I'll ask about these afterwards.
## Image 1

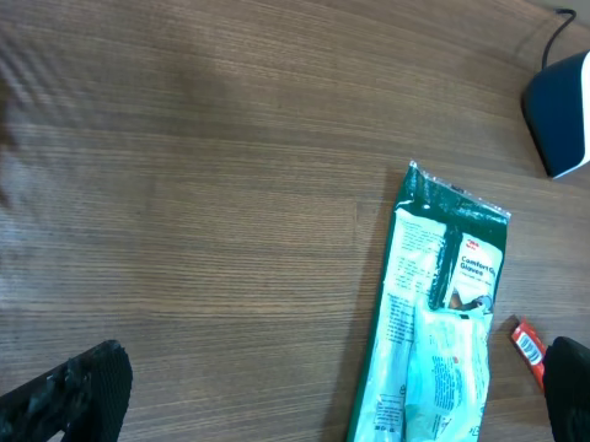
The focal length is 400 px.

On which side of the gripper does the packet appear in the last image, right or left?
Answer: right
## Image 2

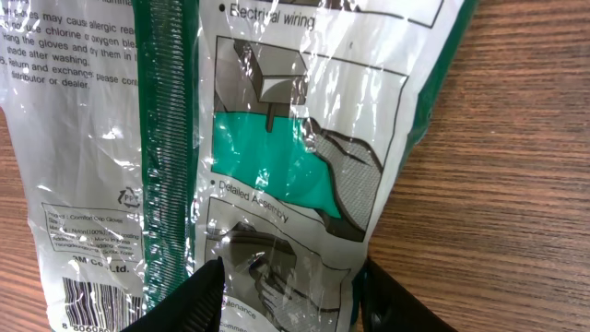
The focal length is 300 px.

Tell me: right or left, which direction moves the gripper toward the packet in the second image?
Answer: left
